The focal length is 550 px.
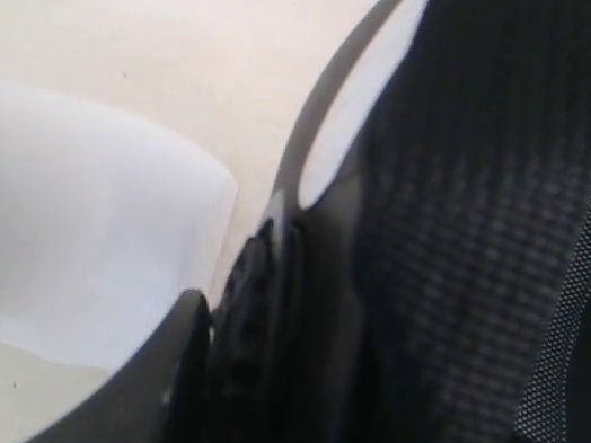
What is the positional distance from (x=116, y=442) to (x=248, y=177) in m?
0.279

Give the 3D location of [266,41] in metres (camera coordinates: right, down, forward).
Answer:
(-0.018, -0.114, 0.345)

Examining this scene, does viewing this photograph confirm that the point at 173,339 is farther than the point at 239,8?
No

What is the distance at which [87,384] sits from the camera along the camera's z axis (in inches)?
13.59

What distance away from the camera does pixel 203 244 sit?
0.308 m

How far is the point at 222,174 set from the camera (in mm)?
309

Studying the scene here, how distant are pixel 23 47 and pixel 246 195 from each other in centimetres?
19.1

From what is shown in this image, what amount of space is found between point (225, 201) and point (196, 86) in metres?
0.083

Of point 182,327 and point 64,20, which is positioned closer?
point 182,327

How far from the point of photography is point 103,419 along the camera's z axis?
0.073 metres

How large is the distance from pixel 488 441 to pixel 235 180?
0.292 m

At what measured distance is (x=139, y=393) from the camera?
8.0 centimetres

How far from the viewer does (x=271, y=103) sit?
13.47 inches

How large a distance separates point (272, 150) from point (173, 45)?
9.8cm

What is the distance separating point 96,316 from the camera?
0.314 metres

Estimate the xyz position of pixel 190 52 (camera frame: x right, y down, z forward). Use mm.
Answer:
(-68, -110, 353)

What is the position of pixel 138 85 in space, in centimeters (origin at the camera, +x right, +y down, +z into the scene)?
(-10.3, -9.0, 35.7)

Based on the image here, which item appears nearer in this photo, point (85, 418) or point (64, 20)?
point (85, 418)

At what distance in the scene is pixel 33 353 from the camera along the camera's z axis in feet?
1.110

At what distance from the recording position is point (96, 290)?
0.312 m
